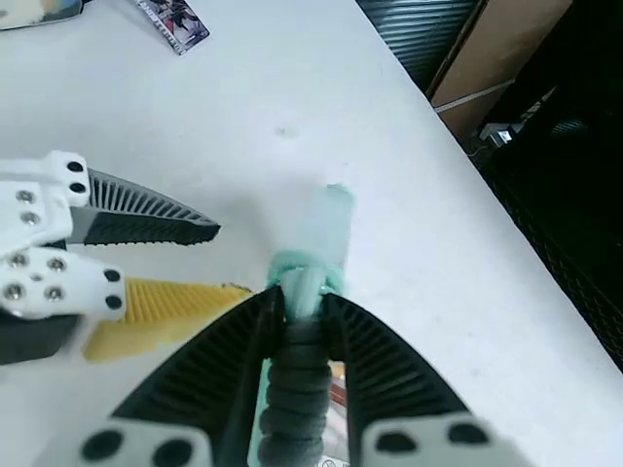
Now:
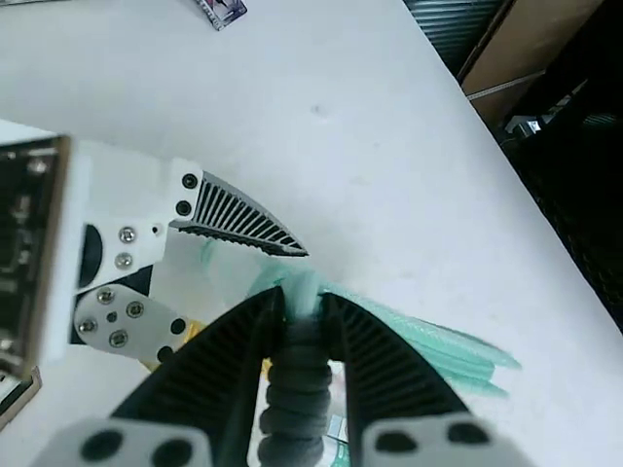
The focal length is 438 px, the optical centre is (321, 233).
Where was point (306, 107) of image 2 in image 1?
[272, 128]
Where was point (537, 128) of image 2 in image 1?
[508, 138]
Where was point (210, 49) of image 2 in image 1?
[172, 73]
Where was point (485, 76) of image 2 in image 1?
[456, 87]
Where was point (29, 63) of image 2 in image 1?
out of view
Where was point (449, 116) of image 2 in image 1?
[418, 131]
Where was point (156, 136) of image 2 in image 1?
[115, 166]
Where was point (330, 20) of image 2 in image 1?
[295, 40]
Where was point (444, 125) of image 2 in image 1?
[414, 140]
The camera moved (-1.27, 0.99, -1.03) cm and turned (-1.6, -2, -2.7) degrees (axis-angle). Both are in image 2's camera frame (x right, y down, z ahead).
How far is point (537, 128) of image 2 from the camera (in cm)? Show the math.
Same point in image 1: (508, 138)
Lens distortion: small
Corrected for the turn = (508, 138) rotated by (1.6, 2, 2.7) degrees = (532, 133)
Parallax in x = 532 − 537 = -5 px, too small to triangulate
Estimated depth ≈ 75.0 cm
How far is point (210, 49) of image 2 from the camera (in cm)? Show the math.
Same point in image 1: (172, 73)
Lens distortion: small
Corrected for the turn = (172, 73) rotated by (1.6, 2, 2.7) degrees = (195, 54)
Parallax in x = 195 − 210 = -15 px
Pixels from centre = 195 − 321 = -126 px
Depth = (focal length × move right − pixels from centre × move ahead) / parallax = (438 × (-1.27) − (-126) × (-1.03)) / (-15) = (-556.26 − 129.78) / (-15) = -686.04 / (-15) = 45.7 cm
